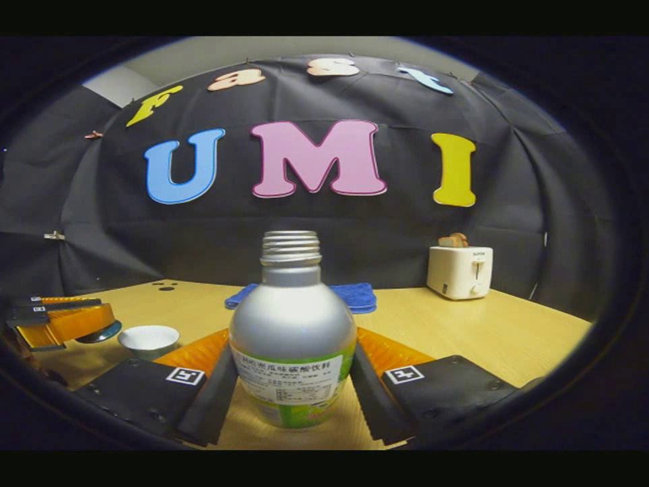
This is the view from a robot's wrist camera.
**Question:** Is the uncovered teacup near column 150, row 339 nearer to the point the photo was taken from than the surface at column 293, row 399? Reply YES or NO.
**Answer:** NO

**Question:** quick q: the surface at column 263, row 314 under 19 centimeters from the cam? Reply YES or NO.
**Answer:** YES

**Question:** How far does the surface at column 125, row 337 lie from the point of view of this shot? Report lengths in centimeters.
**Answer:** 15.5

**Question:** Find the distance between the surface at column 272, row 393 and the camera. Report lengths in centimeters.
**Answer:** 8.2

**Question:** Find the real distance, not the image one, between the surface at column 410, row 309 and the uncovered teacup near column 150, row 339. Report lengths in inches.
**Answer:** 18.9

